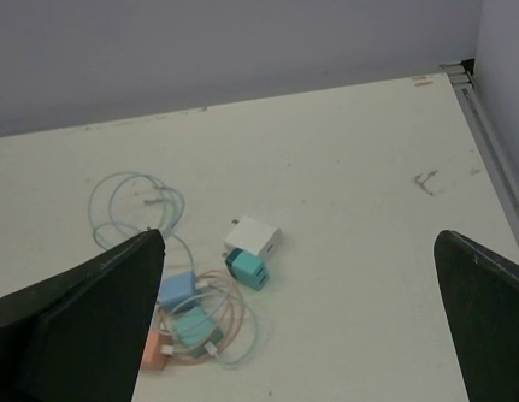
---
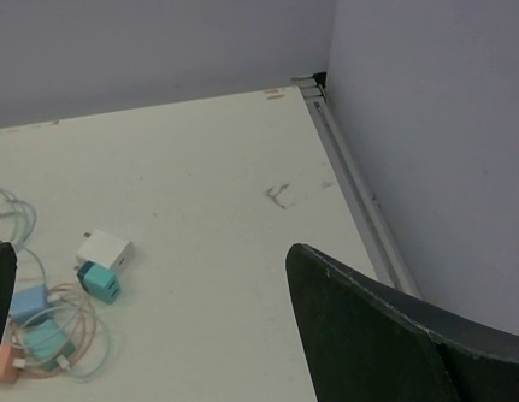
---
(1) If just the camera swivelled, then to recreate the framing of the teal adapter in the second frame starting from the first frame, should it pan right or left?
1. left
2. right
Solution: 2. right
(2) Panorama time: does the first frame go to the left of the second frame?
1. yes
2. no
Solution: 1. yes
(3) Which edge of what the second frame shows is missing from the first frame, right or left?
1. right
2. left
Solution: 1. right
